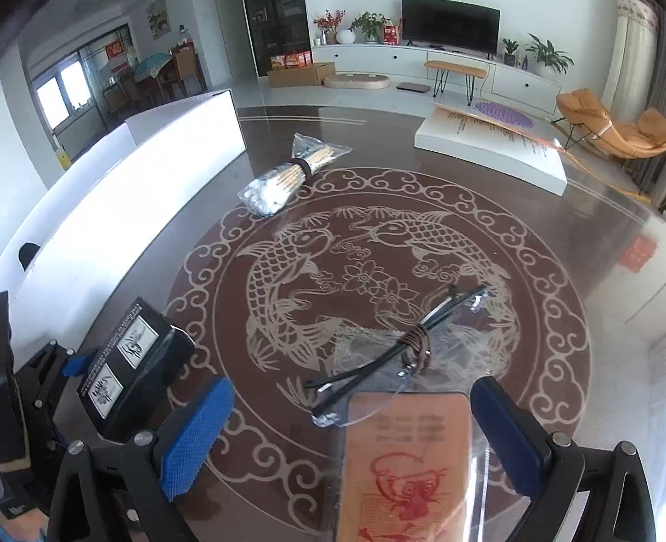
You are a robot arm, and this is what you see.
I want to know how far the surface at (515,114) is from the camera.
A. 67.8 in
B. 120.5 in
A
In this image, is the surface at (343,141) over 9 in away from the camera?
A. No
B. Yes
B
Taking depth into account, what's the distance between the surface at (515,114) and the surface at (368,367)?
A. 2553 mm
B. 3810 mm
A
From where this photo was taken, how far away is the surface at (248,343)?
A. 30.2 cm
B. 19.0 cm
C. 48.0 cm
B
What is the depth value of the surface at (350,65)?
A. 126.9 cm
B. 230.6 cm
B
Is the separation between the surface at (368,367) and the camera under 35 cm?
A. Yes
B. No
A
